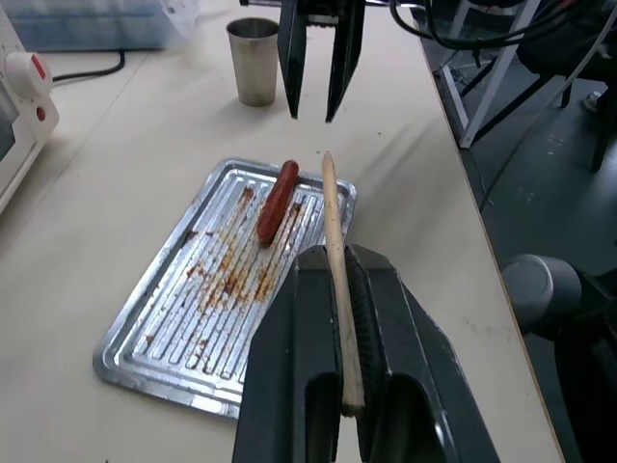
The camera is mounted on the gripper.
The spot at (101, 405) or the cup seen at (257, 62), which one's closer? the spot at (101, 405)
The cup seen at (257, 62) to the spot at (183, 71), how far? 14.9 cm
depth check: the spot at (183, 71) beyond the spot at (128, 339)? yes
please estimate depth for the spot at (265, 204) 33.3 cm
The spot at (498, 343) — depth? 27.0 cm
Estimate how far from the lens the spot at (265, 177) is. 37.4 cm
